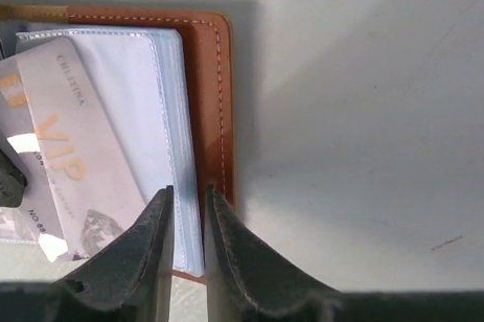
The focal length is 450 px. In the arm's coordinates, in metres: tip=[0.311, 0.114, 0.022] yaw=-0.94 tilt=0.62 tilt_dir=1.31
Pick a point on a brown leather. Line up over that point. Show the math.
Brown leather: at (203, 26)
Spot straight below the gripper: (195, 190)
Offset right in the image ≈ 0.000 m
Offset up in the image ≈ 0.054 m
Image right, in the arm's axes = (cos(yaw), sin(yaw)) = (cos(-0.94), sin(-0.94)) = (0.590, -0.808)
Image up, in the arm's axes = (-sin(yaw), cos(yaw)) = (0.808, 0.590)
Move = offset right · image right + offset up · image up = 0.000 · (0.590, -0.808) + 0.054 · (0.808, 0.590) = (0.044, 0.032) m
Goal = tip + move = (0.311, 0.114) + (0.044, 0.032) = (0.355, 0.146) m
Distance to move = √(0.044² + 0.032²) = 0.054 m
Lined up before the move (within 0.02 m)? 0.054 ≥ 0.02, so no
